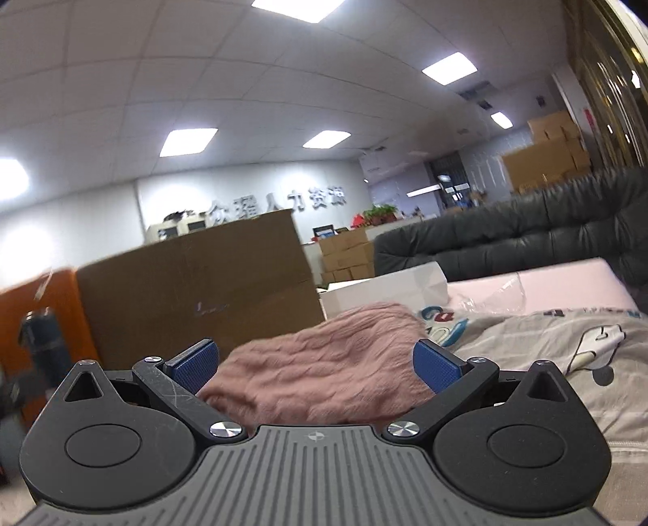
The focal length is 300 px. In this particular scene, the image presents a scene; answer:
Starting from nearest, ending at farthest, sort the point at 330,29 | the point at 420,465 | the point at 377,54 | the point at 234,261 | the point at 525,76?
the point at 420,465, the point at 234,261, the point at 330,29, the point at 377,54, the point at 525,76

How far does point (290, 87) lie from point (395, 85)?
132.3 cm

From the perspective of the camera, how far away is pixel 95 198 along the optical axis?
3084mm

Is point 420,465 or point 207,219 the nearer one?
point 420,465

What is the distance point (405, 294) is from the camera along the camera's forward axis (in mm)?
654

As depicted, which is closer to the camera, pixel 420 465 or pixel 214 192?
pixel 420 465

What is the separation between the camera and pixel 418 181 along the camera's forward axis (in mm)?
5465

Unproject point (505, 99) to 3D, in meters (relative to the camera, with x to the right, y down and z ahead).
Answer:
(3.021, -2.727, 3.523)

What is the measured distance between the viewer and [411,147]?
518.5 centimetres

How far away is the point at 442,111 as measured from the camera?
3.945m

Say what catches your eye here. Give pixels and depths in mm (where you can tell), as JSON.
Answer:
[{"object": "white box", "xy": [389, 287], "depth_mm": 662}, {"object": "patterned sheet", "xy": [567, 364]}, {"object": "dark sofa", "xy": [526, 234], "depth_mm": 1224}, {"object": "pink knitted garment", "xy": [324, 364]}, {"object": "pink mat", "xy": [567, 283]}]

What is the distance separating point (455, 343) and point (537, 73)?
15.460 ft

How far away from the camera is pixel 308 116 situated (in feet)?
11.388

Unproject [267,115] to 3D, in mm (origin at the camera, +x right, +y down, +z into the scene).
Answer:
(-555, -1832, 3208)

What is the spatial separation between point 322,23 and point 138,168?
9.325 feet

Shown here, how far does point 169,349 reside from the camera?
17.85 inches

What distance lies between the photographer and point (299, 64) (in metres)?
2.383

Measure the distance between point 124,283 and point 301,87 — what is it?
3084 millimetres
